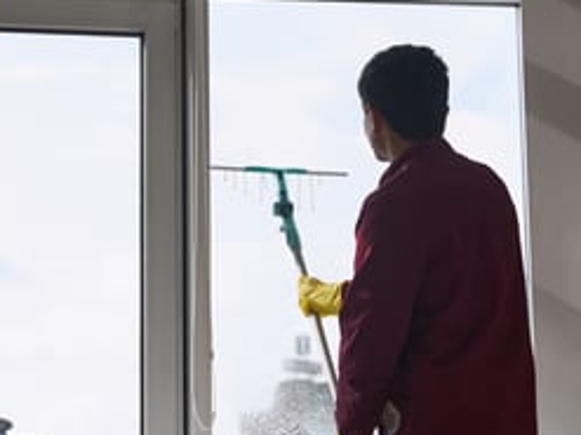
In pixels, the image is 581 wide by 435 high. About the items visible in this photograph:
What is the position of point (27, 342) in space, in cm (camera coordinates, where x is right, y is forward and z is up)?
(-60, 369, -28)

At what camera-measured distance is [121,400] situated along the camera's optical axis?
3.72 meters

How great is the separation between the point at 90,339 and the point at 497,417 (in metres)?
1.24

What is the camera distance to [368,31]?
398 centimetres

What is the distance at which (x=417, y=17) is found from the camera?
13.2 ft

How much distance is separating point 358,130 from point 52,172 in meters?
0.74

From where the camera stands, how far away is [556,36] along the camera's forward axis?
3.85 meters

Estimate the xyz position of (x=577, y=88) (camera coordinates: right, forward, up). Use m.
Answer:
(0.66, 3.82, 0.30)

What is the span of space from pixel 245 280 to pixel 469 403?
1112 mm

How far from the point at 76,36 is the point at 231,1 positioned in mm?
386

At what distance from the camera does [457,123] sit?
3.96 m

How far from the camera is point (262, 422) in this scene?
3.75 meters

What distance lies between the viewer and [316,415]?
149 inches

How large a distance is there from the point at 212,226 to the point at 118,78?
0.42m

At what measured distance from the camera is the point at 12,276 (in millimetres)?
3702

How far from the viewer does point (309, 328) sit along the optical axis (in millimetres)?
3803

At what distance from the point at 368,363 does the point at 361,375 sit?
0.08 ft

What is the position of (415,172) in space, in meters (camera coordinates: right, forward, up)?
(0.22, 2.87, 0.08)
